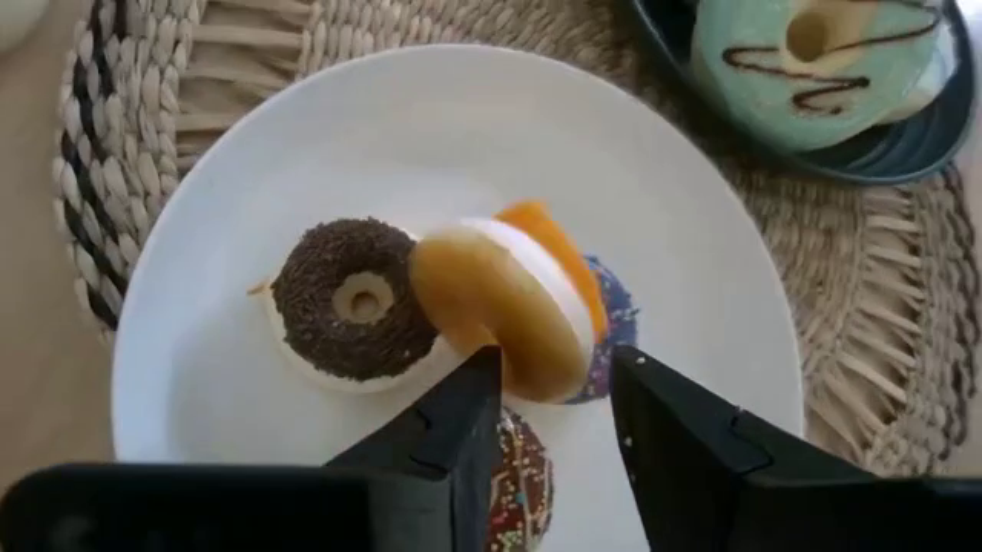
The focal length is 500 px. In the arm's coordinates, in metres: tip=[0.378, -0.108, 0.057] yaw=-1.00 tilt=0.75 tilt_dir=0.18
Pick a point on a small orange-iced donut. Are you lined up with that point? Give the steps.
Small orange-iced donut: pixel (514, 308)
Going straight down, the gripper lands at: (541, 367)
Error right in the picture ~ -0.009 m
Error up in the picture ~ 0.010 m
Picture right, in the arm's axes = (cos(yaw), sin(yaw)) = (cos(-1.00), sin(-1.00)) = (0.540, -0.841)
Picture up, in the arm's axes = (-sin(yaw), cos(yaw)) = (0.841, 0.540)
Move = error right * picture right + error up * picture up = -0.009 * (0.540, -0.841) + 0.010 * (0.841, 0.540) = (0.004, 0.013) m
Target = tip + move = (0.378, -0.108) + (0.004, 0.013) = (0.382, -0.095) m
Distance to move = sqrt(0.004**2 + 0.013**2) = 0.014 m
Lined up (within 0.02 m)? 0.014 < 0.02, so yes
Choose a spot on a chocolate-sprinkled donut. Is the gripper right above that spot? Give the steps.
Chocolate-sprinkled donut: pixel (350, 299)
Going straight down, the gripper lands at: (541, 367)
Error right in the picture ~ -0.041 m
Error up in the picture ~ 0.020 m
Picture right, in the arm's axes = (cos(yaw), sin(yaw)) = (cos(-1.00), sin(-1.00)) = (0.540, -0.841)
Picture up, in the arm's axes = (-sin(yaw), cos(yaw)) = (0.841, 0.540)
Move = error right * picture right + error up * picture up = -0.041 * (0.540, -0.841) + 0.020 * (0.841, 0.540) = (-0.005, 0.045) m
Target = tip + move = (0.378, -0.108) + (-0.005, 0.045) = (0.373, -0.063) m
Distance to move = sqrt((-0.005)**2 + 0.045**2) = 0.045 m
Lined up (within 0.02 m)? 0.045 >= 0.02, so no
